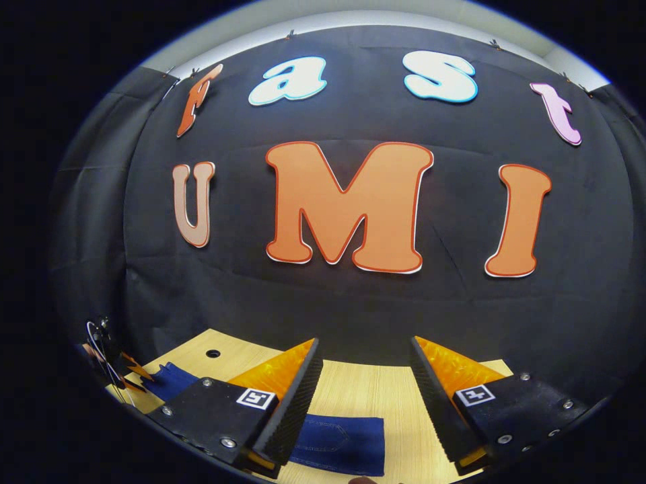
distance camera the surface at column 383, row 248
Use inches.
Somewhere near 19.1 in.

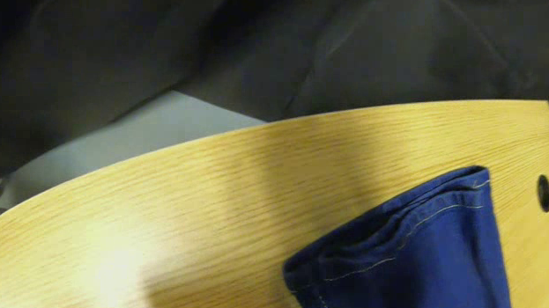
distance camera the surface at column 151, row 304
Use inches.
Somewhere near 5.4 in.

